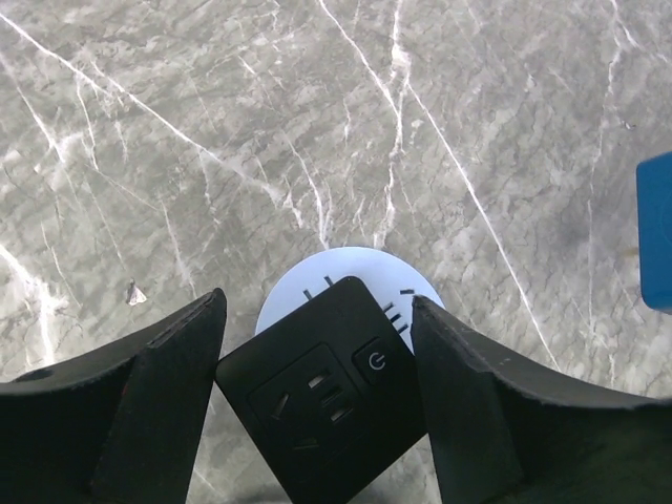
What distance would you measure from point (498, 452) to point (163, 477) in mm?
76

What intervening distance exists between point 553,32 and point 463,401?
13.81 inches

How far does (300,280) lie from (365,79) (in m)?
0.15

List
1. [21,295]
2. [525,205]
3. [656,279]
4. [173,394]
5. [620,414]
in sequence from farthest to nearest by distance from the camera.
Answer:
1. [525,205]
2. [21,295]
3. [656,279]
4. [173,394]
5. [620,414]

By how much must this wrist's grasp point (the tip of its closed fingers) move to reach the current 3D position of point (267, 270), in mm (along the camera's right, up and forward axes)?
(-31, 9, 79)

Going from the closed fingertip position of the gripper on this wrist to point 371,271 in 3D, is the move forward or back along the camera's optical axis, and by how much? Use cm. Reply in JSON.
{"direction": "forward", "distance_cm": 6.0}

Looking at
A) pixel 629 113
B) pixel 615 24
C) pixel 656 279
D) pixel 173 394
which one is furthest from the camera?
pixel 615 24

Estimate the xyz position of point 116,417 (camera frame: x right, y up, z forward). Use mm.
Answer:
(-41, -30, 76)

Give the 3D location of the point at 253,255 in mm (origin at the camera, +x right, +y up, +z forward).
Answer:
(-45, -1, 229)

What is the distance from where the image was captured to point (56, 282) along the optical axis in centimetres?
20.5

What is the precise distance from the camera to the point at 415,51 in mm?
293

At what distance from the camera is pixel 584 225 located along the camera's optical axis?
280 millimetres

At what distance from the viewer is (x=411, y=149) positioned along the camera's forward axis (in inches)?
10.60

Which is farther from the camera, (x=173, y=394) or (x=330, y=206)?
(x=330, y=206)

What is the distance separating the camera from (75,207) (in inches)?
8.55

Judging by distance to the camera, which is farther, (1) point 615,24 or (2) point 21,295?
(1) point 615,24

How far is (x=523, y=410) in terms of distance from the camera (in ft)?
0.21

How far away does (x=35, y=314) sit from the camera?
0.655 ft

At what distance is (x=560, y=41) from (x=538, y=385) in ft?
1.16

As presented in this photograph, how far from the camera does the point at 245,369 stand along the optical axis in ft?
0.46

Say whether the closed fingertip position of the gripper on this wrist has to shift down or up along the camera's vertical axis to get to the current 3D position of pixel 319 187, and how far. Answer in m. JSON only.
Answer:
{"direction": "up", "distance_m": 0.058}

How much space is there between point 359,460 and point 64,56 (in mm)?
270

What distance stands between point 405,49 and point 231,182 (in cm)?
16.1

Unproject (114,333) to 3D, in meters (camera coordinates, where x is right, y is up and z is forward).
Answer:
(-0.110, -0.039, 0.204)

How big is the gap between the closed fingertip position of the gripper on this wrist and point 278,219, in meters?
0.10

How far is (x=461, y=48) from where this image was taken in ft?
0.99
